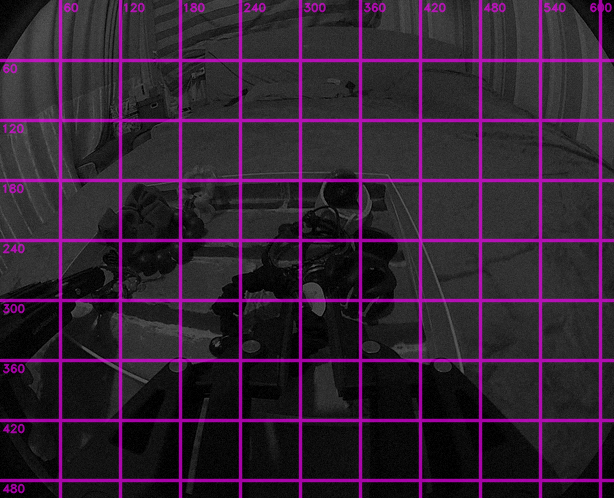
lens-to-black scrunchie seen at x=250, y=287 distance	133 millimetres.
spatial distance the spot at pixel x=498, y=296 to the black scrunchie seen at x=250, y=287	197 millimetres.
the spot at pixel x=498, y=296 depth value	149 millimetres.
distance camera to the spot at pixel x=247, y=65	1323 millimetres.
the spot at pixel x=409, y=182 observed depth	308 millimetres.
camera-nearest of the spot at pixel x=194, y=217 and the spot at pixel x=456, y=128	The spot at pixel x=194, y=217.
